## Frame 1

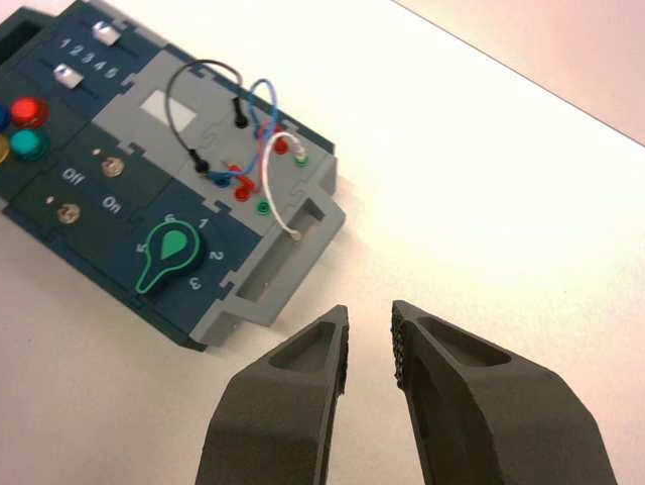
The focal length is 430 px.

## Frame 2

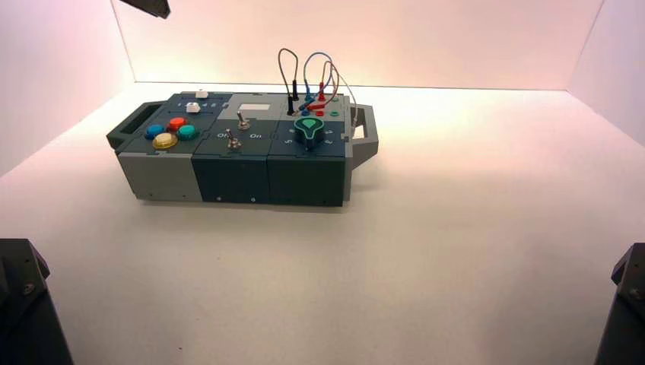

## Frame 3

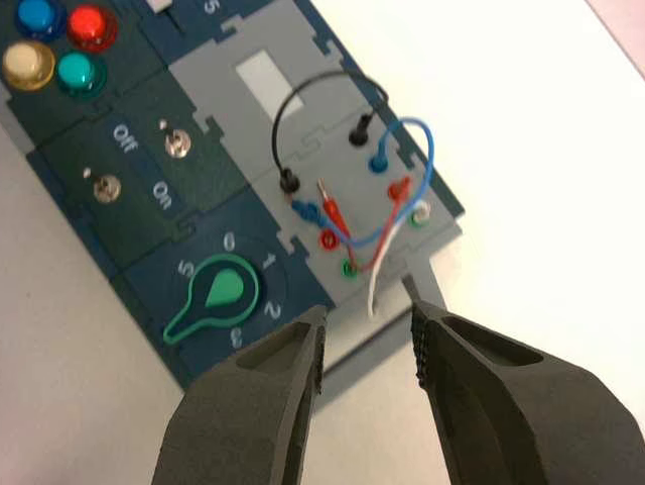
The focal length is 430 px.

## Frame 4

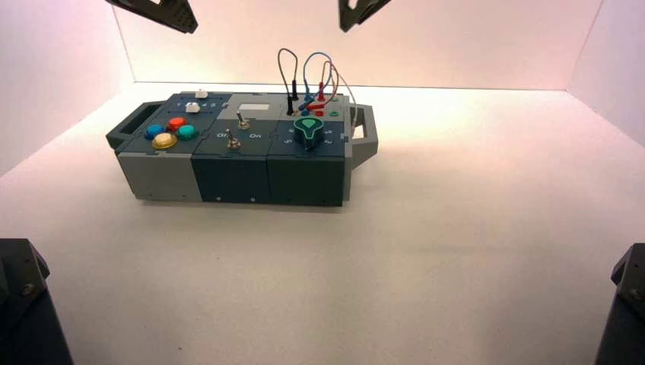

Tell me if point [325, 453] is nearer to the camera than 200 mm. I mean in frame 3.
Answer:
No.
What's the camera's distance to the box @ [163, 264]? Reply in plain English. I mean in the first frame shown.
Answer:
It's 338 mm away.
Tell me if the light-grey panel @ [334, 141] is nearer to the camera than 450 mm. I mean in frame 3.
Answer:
Yes.
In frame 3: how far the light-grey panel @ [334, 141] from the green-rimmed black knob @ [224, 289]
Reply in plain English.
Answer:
About 122 mm.
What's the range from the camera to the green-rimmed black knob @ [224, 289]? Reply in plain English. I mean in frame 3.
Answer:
Roughly 256 mm.
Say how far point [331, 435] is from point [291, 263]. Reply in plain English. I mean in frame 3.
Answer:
About 163 mm.
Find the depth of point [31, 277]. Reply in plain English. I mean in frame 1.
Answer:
Point [31, 277] sits about 444 mm away.
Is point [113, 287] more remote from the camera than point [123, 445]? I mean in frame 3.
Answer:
No.
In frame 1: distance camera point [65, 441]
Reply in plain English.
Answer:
399 mm.
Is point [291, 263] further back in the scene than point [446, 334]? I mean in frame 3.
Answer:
Yes.
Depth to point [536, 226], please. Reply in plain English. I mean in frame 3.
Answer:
Its depth is about 371 mm.
